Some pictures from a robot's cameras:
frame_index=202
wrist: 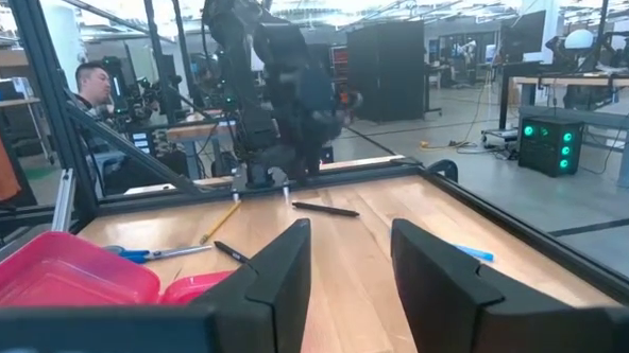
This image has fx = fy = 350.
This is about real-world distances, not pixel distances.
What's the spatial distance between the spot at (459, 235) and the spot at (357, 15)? 498 cm
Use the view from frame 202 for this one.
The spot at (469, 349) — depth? 6 cm
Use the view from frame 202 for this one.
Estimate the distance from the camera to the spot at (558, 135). 312 cm
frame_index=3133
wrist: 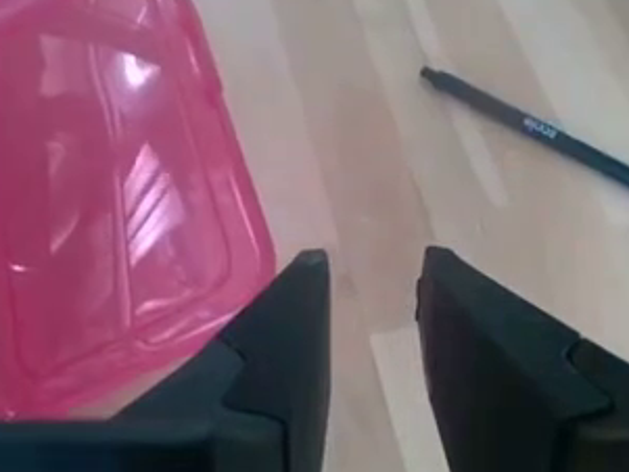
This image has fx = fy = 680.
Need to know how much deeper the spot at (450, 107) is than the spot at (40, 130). 6 cm
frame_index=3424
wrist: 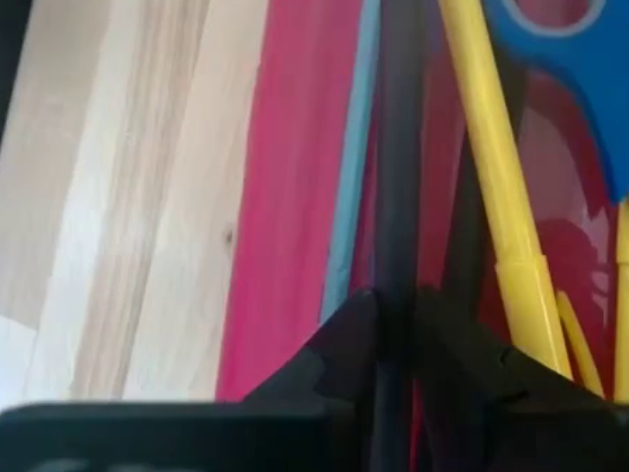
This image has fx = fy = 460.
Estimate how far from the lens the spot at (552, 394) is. 6 cm
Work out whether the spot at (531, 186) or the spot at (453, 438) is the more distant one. the spot at (531, 186)
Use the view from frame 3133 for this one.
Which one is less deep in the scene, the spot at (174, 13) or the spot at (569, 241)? the spot at (174, 13)
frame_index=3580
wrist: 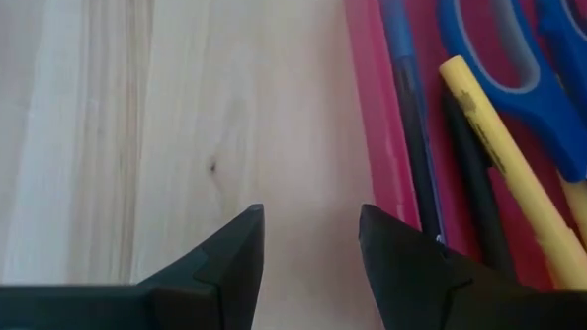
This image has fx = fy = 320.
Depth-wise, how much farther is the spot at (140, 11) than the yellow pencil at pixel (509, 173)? 2 cm
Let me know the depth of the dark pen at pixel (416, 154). 11 cm
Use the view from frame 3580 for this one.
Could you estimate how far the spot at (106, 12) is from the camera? 13 cm
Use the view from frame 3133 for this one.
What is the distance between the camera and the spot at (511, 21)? 41 cm
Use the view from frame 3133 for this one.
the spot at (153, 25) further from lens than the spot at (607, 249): no
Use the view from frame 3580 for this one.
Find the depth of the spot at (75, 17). 13 cm
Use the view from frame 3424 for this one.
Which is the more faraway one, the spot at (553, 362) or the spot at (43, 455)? the spot at (553, 362)
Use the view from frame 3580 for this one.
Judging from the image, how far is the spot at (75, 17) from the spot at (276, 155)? 11 cm
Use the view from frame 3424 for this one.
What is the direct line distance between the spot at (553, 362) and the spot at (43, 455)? 8 cm
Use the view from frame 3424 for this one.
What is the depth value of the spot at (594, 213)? 10 cm
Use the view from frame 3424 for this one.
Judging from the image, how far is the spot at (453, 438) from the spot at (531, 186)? 6 cm
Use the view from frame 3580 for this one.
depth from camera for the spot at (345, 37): 14 cm
